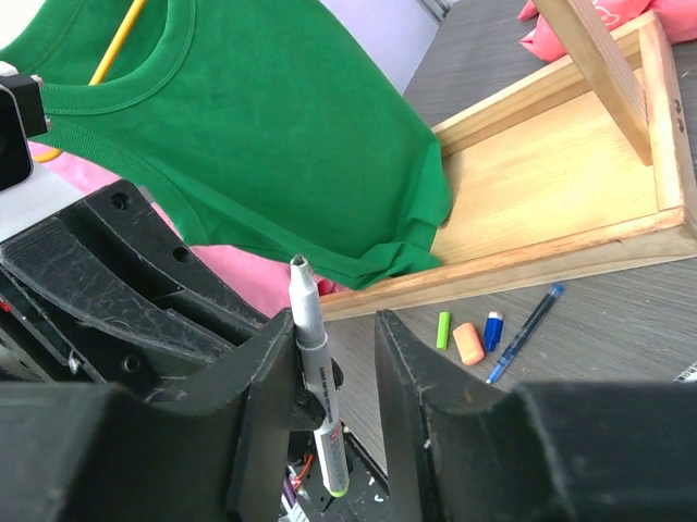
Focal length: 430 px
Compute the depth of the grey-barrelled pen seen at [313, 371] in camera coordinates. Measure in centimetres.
14 cm
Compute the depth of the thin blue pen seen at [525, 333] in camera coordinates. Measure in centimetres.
40 cm
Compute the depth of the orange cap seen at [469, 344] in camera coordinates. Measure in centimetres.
43 cm
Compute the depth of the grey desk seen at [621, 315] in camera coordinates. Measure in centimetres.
35 cm
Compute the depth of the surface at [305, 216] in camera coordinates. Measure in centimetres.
47 cm
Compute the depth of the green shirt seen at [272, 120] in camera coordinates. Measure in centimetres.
42 cm
